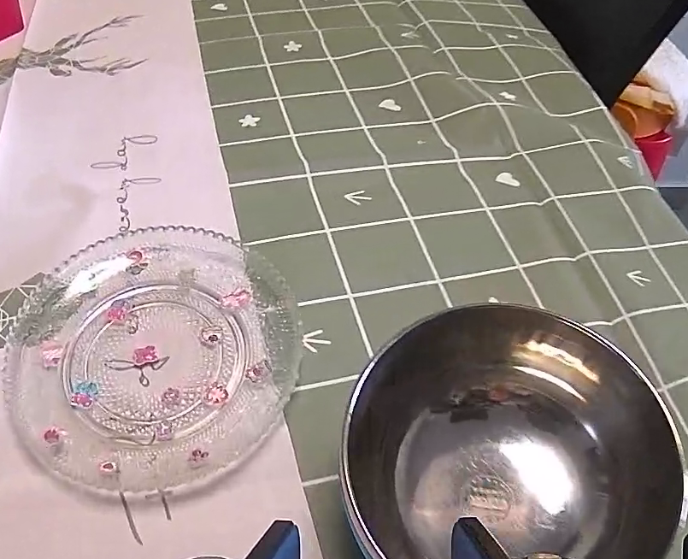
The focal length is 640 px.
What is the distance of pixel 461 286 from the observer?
349mm

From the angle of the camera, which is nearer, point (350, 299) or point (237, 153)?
point (350, 299)

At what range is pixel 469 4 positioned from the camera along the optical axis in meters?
0.587

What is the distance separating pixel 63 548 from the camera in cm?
24.1

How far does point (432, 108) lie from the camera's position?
45.7 centimetres

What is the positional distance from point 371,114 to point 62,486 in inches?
12.55

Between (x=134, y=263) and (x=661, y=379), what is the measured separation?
0.975 feet

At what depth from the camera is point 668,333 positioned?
33.8cm

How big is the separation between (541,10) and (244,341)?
0.487 meters

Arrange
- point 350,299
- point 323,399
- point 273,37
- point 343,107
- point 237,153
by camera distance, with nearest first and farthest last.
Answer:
point 323,399, point 350,299, point 237,153, point 343,107, point 273,37

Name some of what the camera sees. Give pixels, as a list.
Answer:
- clear glass plate (152, 359)
- steel bowl (515, 444)

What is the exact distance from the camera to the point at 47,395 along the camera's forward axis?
287 millimetres

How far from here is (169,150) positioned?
40.9cm

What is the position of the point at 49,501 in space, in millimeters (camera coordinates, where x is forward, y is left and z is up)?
(255, 135, -95)

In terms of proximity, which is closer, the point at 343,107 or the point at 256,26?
the point at 343,107

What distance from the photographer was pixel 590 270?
1.192ft

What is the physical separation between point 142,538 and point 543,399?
179mm

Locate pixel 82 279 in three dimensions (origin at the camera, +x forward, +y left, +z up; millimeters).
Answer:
(333, 144, 4)
